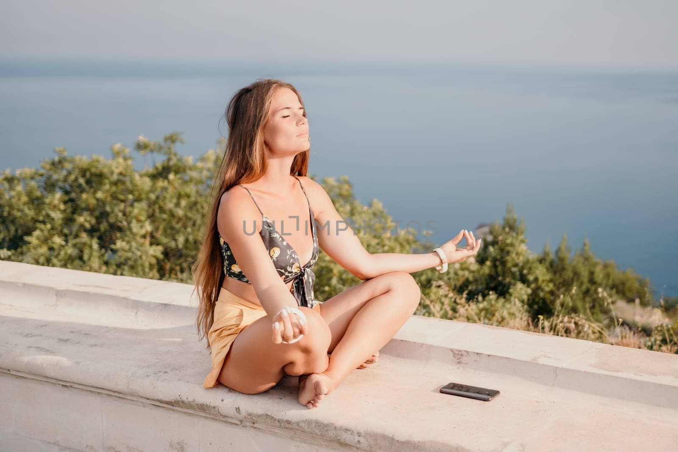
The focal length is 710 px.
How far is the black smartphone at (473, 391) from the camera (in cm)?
264.5
